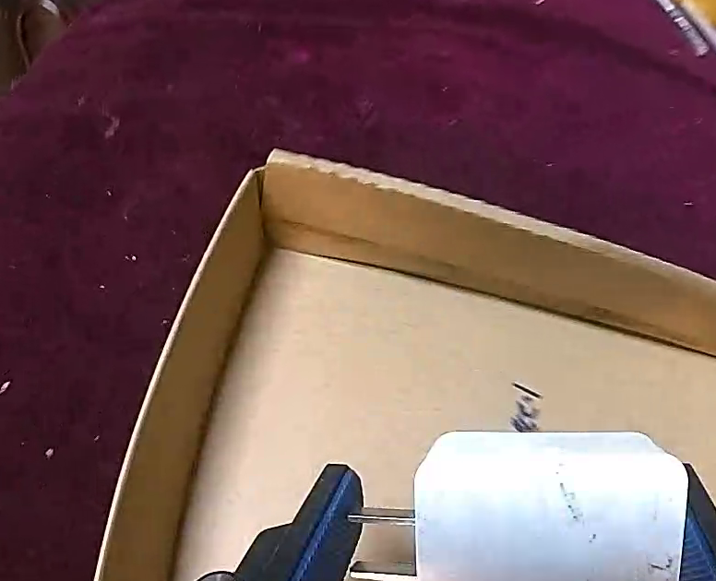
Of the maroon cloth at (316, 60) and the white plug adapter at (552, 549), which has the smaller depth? Should be the white plug adapter.
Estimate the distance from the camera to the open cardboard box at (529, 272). I'd estimate 184 mm.
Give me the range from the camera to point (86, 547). That's 138 mm.
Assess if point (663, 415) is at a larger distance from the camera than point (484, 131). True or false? false
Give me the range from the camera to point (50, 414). Point (50, 414) sits about 156 mm away.
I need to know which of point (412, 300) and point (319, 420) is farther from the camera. Point (412, 300).
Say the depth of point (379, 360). Estimated at 180 mm.
